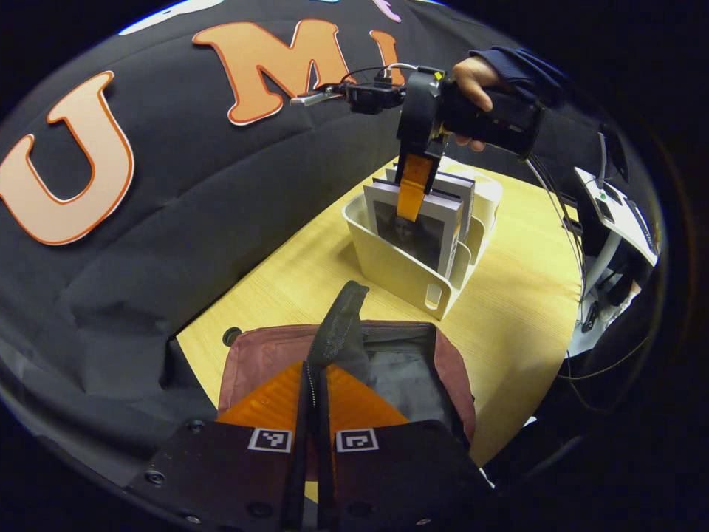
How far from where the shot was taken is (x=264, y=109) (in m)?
0.330

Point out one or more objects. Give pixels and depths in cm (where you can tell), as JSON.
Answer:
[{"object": "white bookshelf", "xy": [397, 269], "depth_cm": 42.2}, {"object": "maroon schoolbag", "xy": [272, 355]}]

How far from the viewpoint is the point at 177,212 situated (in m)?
0.334

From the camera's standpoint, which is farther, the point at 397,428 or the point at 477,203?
the point at 477,203

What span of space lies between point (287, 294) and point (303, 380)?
0.461 m

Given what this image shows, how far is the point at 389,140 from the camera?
71.3 centimetres

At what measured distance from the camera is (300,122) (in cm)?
41.7

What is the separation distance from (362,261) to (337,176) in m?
0.320

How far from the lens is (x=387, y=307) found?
48.8 cm

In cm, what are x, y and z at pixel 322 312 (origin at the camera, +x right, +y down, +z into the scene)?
(-6.8, 11.7, 50.3)

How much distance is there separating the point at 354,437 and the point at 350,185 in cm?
75.8

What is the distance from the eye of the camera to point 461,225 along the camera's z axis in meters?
0.387

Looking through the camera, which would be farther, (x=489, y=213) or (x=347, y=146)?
(x=347, y=146)

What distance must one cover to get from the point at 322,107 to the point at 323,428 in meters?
0.608

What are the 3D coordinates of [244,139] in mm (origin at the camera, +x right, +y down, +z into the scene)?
(-190, -273, 347)

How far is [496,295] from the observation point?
0.460 meters

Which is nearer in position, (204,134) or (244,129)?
(204,134)

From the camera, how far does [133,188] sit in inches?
9.29
